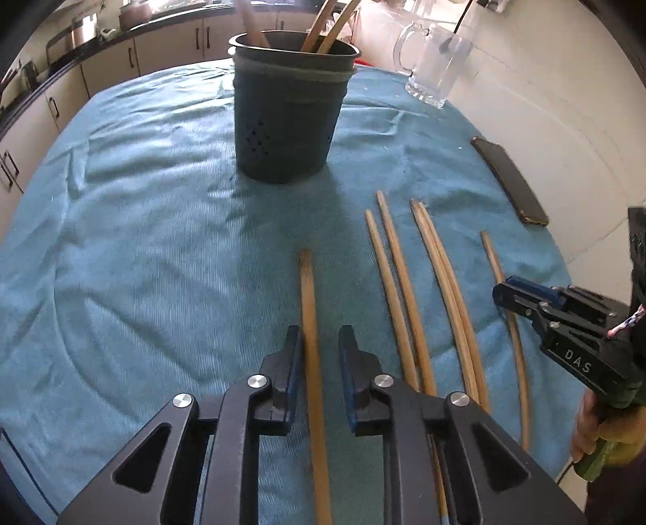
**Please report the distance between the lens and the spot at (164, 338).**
approximately 11.3 cm

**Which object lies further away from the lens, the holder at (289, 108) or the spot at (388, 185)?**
the spot at (388, 185)

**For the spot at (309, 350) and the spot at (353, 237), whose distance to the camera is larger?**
the spot at (353, 237)

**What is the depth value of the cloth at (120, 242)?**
approximately 13.1 cm

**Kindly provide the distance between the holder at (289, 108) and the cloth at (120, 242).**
approximately 14.2 cm

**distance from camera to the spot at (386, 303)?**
approximately 14.8 cm

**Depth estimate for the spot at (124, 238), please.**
approximately 13.2 cm

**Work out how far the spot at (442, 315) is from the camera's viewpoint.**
approximately 15.2 cm

